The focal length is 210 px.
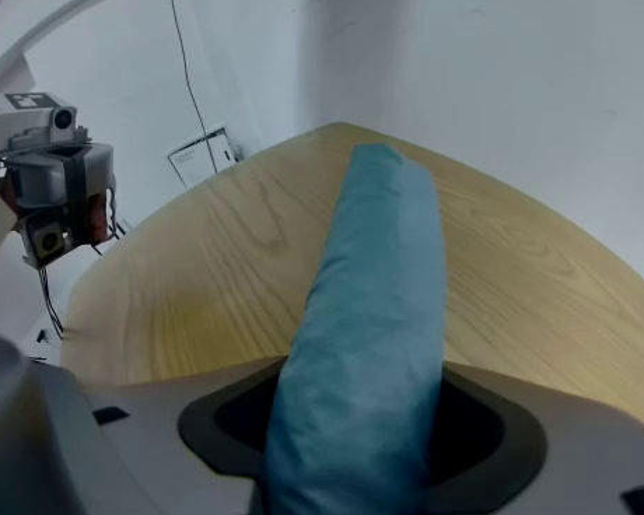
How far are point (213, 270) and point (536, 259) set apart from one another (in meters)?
0.340

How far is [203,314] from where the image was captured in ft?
0.639

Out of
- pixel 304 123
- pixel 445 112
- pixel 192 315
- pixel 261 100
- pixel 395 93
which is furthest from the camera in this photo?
pixel 261 100

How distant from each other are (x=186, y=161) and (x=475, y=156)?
112.2 cm

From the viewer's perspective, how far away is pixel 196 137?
855mm

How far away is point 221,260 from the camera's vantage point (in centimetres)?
23.3

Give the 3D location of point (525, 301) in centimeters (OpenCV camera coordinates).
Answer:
(17.0, 3.9, 12.7)

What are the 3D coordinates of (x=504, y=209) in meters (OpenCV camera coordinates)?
(0.214, -0.059, 0.190)

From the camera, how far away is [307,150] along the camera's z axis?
362mm

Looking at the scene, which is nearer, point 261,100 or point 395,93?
point 395,93

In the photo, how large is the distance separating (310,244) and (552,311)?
239 mm

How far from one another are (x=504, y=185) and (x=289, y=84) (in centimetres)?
52.3

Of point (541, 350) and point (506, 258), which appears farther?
point (506, 258)

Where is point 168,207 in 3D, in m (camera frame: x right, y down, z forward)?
(-0.283, -0.089, 0.355)

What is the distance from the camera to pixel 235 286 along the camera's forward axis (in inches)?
8.13

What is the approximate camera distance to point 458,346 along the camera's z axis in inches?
4.97

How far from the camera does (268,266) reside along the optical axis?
213 millimetres

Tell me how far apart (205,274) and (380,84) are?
0.372 metres

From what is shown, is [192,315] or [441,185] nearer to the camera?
[192,315]

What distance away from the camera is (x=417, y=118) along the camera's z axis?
0.876 ft

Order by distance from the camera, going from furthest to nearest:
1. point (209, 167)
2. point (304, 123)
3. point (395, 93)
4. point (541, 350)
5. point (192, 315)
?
point (209, 167)
point (304, 123)
point (395, 93)
point (192, 315)
point (541, 350)

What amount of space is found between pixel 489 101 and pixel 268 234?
0.308 metres

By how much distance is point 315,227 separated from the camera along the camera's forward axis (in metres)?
0.232
